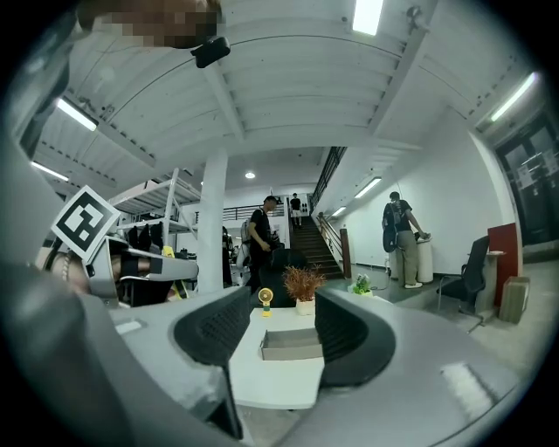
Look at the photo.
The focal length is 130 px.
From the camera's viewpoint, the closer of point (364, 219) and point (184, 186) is point (184, 186).
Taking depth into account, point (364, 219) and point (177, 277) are fifteen feet apart.
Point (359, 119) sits five feet from the camera.
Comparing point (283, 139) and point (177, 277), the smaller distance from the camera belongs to point (177, 277).
